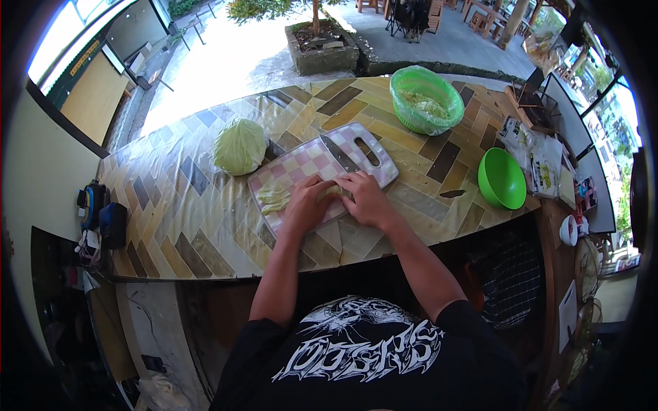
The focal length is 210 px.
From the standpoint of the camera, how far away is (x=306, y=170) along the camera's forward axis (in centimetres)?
54.0

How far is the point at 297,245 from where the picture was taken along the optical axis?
432 millimetres

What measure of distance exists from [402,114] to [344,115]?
18.4 centimetres

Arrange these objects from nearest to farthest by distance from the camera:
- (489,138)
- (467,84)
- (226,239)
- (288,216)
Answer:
(288,216) < (226,239) < (489,138) < (467,84)

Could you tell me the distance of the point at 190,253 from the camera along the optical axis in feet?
1.571

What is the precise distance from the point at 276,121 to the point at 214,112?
26.5 cm

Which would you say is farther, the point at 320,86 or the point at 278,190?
the point at 320,86

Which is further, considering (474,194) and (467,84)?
(467,84)

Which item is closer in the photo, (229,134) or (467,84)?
(229,134)

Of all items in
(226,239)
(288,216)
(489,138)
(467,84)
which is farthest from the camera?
(467,84)

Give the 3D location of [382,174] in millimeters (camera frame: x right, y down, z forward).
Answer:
(143, -64, 527)

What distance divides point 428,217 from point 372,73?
7.727 feet

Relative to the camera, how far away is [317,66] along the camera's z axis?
193.5 cm

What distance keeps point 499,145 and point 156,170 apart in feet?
4.171

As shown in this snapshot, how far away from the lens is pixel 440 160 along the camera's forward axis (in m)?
0.552

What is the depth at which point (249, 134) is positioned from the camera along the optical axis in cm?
48.7

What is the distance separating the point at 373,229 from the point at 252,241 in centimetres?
29.7

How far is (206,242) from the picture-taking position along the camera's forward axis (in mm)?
491

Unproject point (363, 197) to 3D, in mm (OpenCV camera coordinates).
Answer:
(72, -4, 414)

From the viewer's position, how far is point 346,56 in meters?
1.863

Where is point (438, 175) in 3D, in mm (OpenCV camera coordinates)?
(316, -68, 538)

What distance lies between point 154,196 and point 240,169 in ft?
1.241

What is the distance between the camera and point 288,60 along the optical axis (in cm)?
215.3
